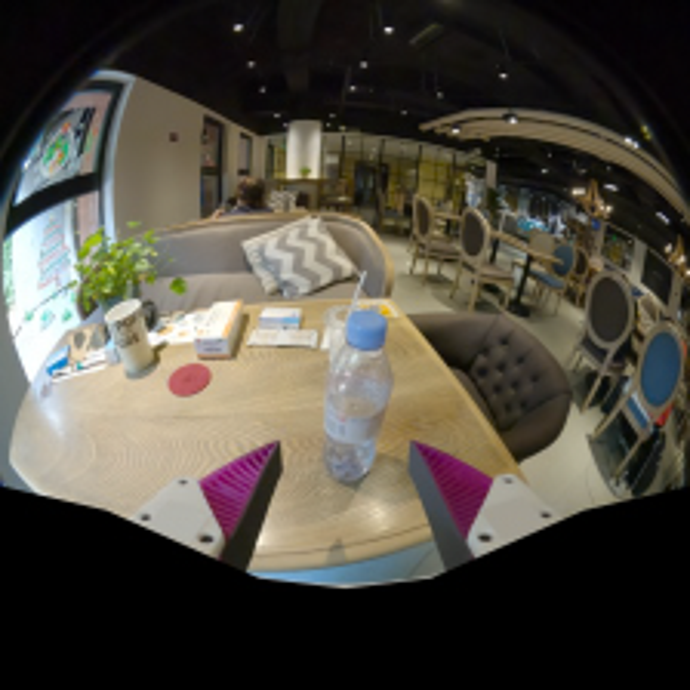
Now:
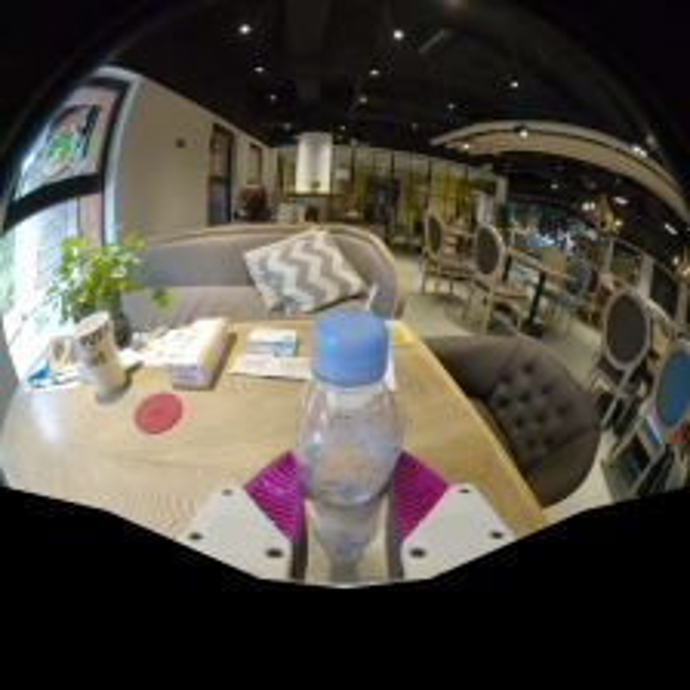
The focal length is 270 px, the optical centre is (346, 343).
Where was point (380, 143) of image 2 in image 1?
[369, 129]
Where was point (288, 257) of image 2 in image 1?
[284, 244]
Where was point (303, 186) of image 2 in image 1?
[293, 173]
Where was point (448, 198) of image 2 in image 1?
[437, 182]
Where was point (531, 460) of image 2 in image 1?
[508, 422]
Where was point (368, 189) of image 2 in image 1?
[357, 173]
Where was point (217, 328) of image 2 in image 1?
[234, 309]
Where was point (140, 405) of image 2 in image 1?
[171, 375]
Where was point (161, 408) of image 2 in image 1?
[192, 375]
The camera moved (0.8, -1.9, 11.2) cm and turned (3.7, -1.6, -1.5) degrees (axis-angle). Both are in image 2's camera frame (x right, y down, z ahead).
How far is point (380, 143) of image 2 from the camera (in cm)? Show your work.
Match in image 1: (369, 129)
Lens distortion: too large to triangulate
Depth ≈ 467.5 cm
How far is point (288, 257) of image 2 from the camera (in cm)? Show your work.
Match in image 1: (284, 244)
Lens distortion: small
Without the rotation = (284, 244) rotated by (-3.7, 1.6, 1.5) degrees = (295, 262)
Shift in x = 295 − 288 = 7 px, too small to triangulate
Depth ≈ 121.3 cm
